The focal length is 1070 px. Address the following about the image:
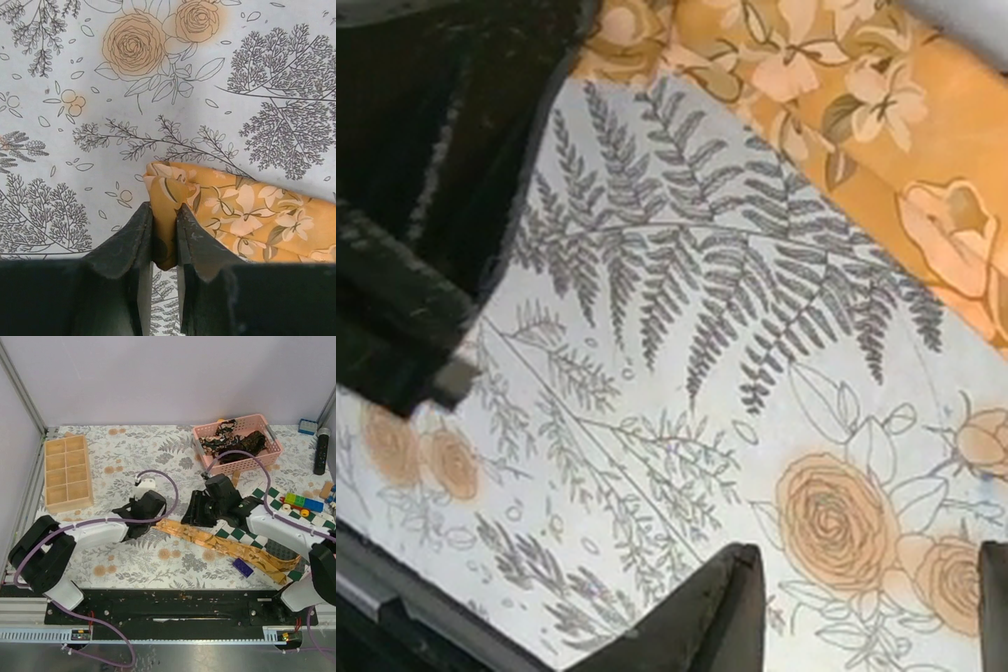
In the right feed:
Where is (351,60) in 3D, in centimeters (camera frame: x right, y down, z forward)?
(-5.2, -4.6, 19.7)

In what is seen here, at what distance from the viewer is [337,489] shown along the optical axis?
475mm

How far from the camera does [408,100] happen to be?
21.1 centimetres

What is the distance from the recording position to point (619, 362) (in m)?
0.326

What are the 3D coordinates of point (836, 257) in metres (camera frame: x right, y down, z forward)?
(0.040, -0.019, 0.259)

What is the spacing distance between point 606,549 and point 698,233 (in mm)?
118

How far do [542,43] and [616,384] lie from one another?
12.0 centimetres

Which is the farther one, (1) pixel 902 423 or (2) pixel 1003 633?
(1) pixel 902 423

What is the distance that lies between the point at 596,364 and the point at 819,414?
85 mm

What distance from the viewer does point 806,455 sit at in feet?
0.915

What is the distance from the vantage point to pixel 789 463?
28.5 cm

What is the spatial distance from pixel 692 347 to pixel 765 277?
0.116 ft

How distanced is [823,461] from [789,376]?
2.4 cm

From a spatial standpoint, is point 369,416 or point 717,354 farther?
point 369,416

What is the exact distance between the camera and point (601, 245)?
1.045 ft

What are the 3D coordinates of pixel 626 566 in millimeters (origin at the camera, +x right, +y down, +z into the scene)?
(-14, 74, 347)

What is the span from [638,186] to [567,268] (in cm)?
4.2

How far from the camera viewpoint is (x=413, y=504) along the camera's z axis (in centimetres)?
43.3

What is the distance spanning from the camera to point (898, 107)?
22.5 centimetres

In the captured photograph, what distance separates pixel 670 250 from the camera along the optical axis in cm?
29.9

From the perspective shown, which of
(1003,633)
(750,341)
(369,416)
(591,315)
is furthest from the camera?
(369,416)

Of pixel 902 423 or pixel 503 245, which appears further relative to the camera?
pixel 902 423

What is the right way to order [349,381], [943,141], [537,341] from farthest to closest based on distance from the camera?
[537,341] > [943,141] > [349,381]
